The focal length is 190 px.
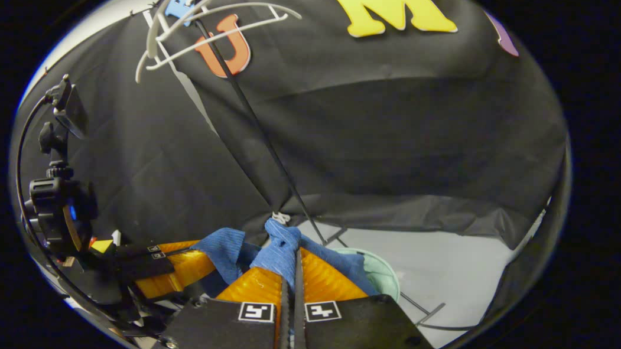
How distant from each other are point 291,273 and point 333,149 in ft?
2.106

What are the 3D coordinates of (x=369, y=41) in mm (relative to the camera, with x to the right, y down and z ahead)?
(182, -424, 389)

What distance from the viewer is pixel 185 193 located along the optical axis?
0.930 meters

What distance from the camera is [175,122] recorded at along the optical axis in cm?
70.4

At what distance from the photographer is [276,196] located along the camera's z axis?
1132mm

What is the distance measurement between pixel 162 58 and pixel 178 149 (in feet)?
1.787

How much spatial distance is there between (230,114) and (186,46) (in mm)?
443

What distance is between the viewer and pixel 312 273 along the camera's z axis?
0.105m

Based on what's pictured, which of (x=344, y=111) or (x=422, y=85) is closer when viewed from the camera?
(x=422, y=85)

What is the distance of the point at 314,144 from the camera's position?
2.357 feet

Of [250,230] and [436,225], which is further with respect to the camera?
[250,230]

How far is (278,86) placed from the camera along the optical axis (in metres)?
0.577

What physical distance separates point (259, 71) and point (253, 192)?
2.561 feet

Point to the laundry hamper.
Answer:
(387,272)

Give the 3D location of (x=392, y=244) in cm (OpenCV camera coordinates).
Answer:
(42.2, 39.7, 83.8)

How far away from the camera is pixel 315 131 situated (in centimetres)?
67.4

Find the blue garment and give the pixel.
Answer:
(232, 251)

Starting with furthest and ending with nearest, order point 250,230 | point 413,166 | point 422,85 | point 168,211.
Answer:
1. point 250,230
2. point 168,211
3. point 413,166
4. point 422,85

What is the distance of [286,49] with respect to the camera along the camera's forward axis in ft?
1.581
